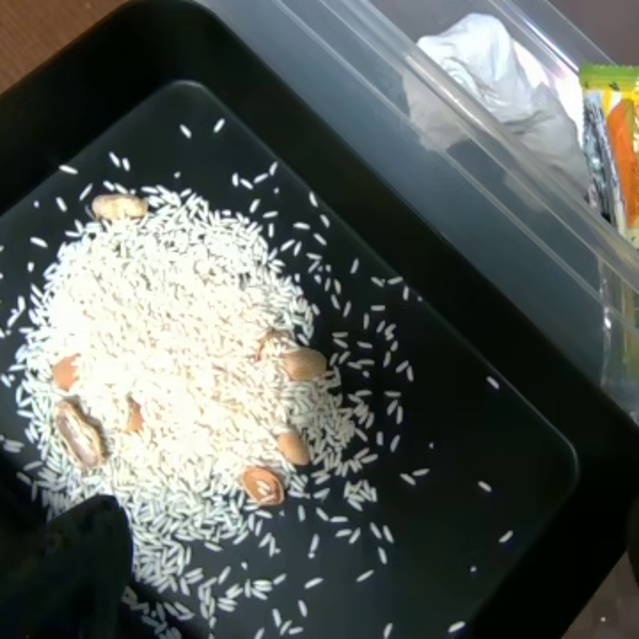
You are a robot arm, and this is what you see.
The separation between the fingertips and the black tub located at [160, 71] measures 8.5 in.
